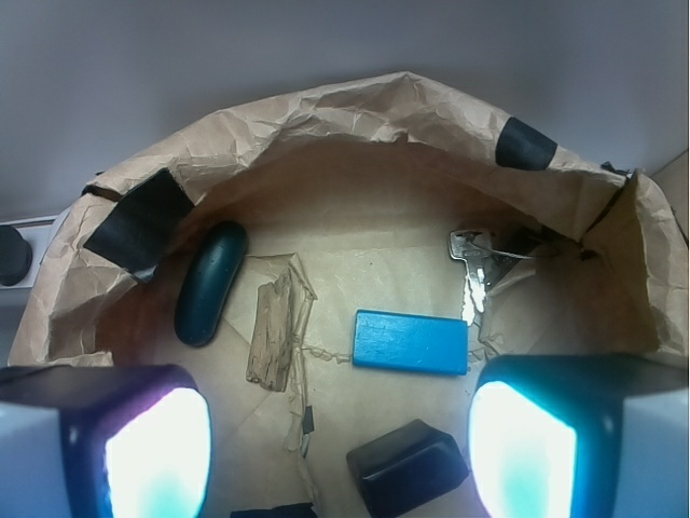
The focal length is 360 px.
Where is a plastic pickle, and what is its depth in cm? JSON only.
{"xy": [210, 283], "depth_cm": 20.1}
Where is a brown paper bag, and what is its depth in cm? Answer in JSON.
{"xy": [357, 119], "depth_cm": 14.7}
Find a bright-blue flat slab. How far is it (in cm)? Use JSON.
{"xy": [410, 341], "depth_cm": 19.4}
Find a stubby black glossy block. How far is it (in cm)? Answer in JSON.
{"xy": [405, 465], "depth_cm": 15.6}
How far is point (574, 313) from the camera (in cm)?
19.9
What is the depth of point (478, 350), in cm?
20.2
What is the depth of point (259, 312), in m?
0.21
